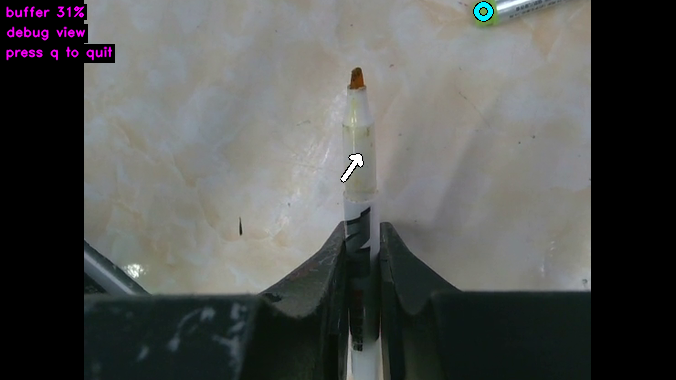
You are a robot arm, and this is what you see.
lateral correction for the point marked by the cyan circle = right
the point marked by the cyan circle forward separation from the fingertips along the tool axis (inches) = 2.0
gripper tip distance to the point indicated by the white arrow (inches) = 2.2
